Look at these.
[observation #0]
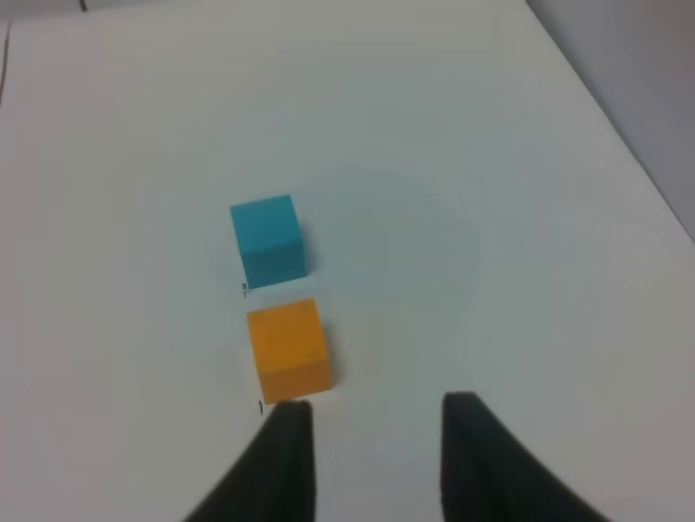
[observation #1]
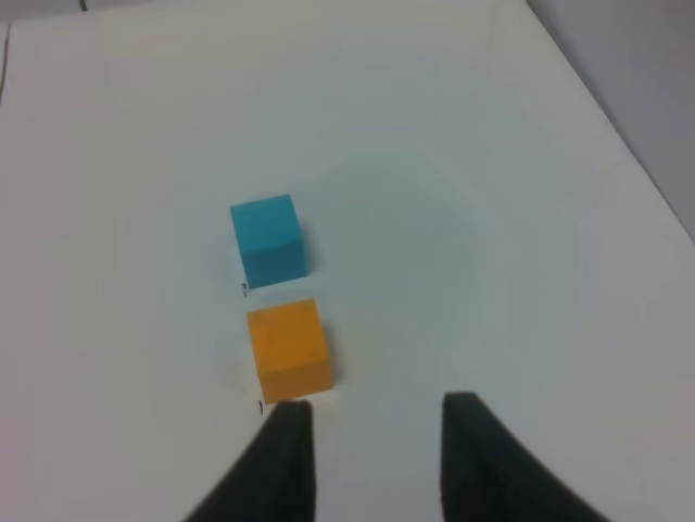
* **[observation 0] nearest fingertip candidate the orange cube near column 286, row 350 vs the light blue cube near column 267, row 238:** The orange cube.
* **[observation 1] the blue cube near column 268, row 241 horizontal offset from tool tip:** Left 4.5 centimetres.
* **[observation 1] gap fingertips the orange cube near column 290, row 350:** 25.2 centimetres.
